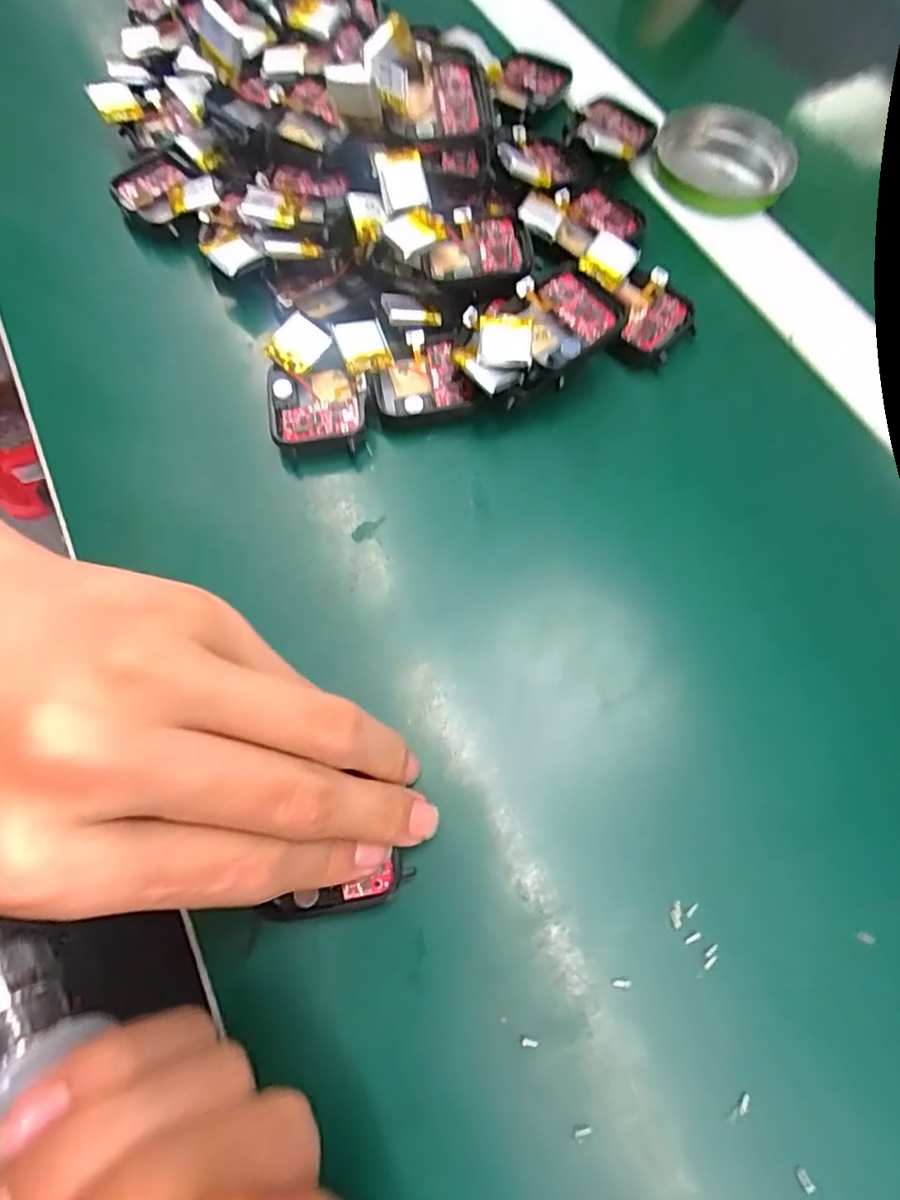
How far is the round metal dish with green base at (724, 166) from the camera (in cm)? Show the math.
Opposite edges: (651, 159), (798, 159)
Real size ≈ 7.3 cm
Apparent size = 798 - 651 = 147 px
Focal length ≈ 580 px
Distance from the camera = focal length * real size / apparent size = 580 * 7.3 / 147 = 28.8 cm
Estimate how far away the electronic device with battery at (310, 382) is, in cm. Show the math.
Opposite edges: (296, 311), (296, 448)
Real size ≈ 5.4 cm
Apparent size = 448 - 311 = 137 px
Distance from the camera = focal length * real size / apparent size = 580 * 5.4 / 137 = 22.9 cm
